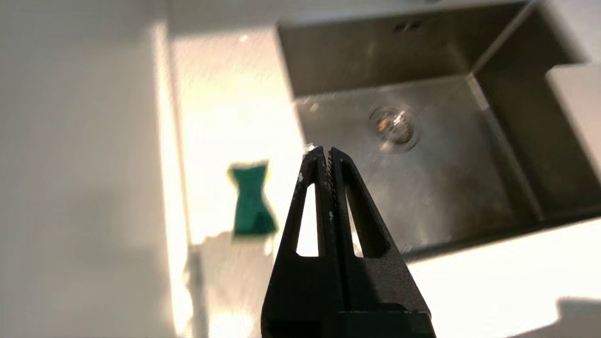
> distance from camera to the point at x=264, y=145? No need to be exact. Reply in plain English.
In this image, the depth of the point at x=264, y=145 is roughly 41 centimeters.
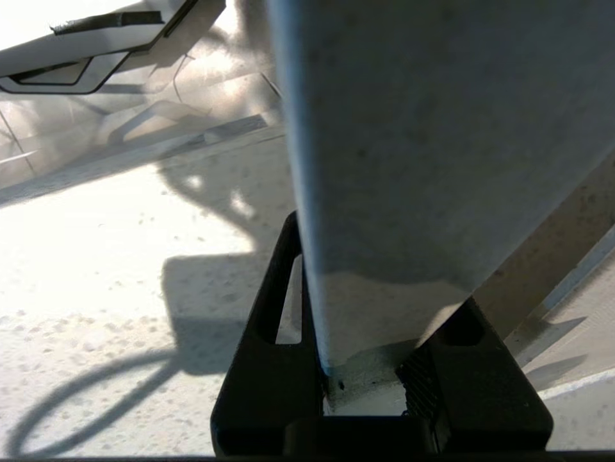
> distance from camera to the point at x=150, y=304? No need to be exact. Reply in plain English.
In this image, the depth of the point at x=150, y=304 is roughly 15 centimeters.
